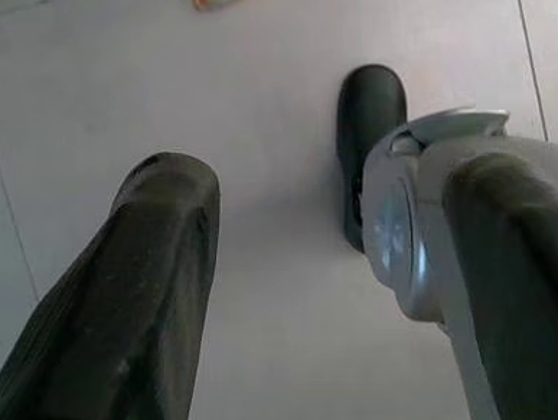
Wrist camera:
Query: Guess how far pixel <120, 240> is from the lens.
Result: 0.071 meters
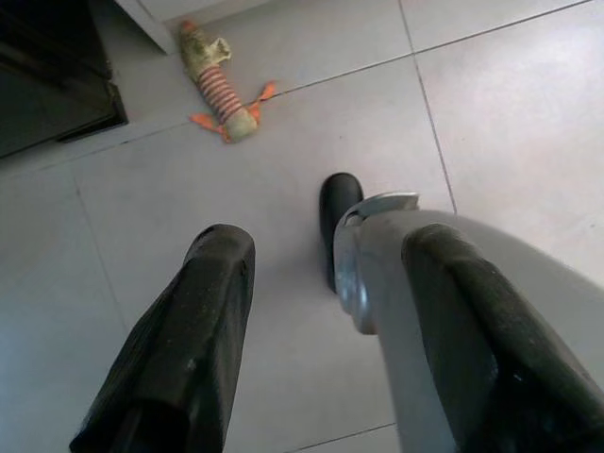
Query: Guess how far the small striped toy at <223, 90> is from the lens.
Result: 0.566 meters
